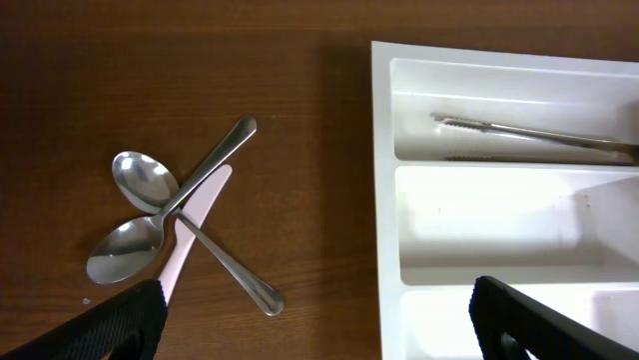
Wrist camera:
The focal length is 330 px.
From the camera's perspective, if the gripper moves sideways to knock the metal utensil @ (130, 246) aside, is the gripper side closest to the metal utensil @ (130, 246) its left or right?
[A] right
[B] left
[B]
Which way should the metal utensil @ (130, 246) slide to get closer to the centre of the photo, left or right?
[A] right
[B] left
[A]
